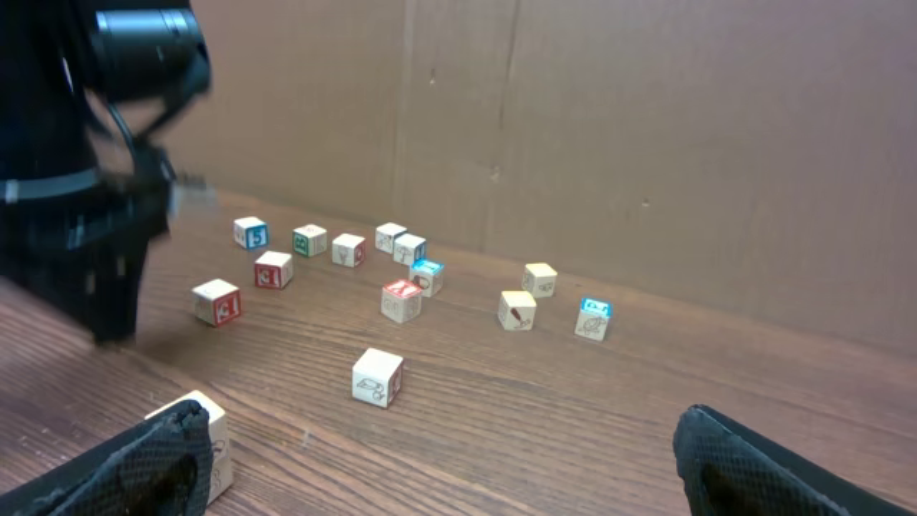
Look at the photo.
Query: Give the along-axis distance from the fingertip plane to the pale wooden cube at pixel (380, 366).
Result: 21.9 centimetres ahead.
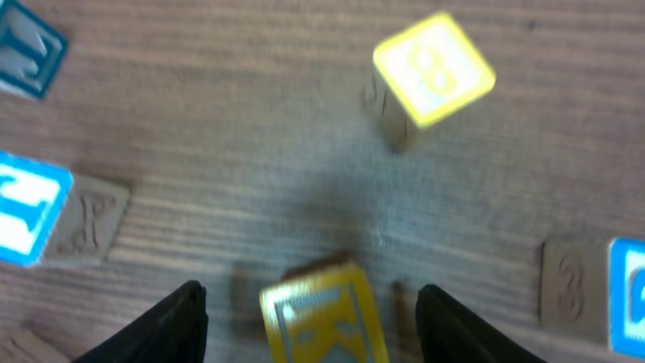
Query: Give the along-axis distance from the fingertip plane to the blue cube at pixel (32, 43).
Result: 7.1 centimetres ahead.
